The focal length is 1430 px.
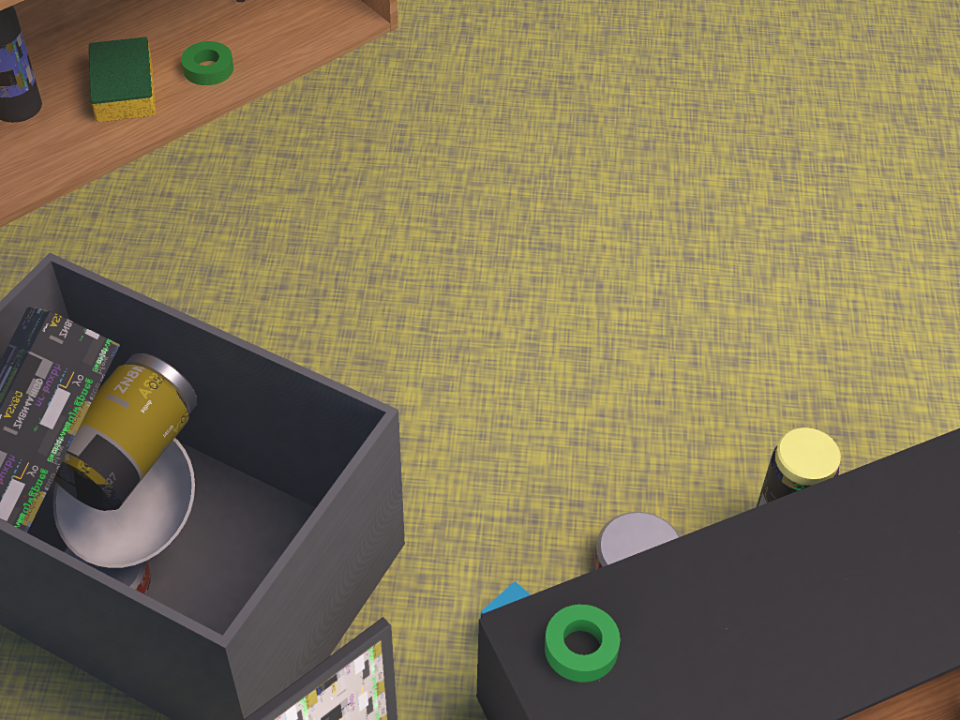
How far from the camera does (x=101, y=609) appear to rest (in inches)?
45.91

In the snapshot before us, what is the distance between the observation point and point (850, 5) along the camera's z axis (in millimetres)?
1955

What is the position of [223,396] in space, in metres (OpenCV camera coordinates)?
(-0.244, 0.034, 1.355)

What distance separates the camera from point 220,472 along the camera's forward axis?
1.450 meters

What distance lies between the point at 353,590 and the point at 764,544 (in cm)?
37.5

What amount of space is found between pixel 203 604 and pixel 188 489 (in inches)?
4.38

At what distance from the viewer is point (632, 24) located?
1921 millimetres

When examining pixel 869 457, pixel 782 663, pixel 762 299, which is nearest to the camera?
pixel 782 663

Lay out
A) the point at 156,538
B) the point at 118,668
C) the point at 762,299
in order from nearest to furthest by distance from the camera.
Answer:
1. the point at 118,668
2. the point at 156,538
3. the point at 762,299

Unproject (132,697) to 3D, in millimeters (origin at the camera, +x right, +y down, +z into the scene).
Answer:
(-315, 306, 1294)

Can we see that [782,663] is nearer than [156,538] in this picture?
Yes

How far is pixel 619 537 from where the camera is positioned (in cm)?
137.1

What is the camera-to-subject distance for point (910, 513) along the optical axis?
1.262 metres

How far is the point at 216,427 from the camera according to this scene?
1.409m

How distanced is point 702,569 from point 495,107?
31.15 inches

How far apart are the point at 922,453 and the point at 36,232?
3.331 feet

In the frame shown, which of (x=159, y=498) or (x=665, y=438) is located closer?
(x=159, y=498)

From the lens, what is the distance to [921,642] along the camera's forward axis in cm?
118.2

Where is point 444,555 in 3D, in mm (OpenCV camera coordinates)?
(-34, 191, 1396)

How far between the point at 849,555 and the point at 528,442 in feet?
1.236

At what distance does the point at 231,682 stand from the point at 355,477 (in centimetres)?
19.5

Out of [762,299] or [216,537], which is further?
[762,299]

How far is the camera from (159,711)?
1284 millimetres
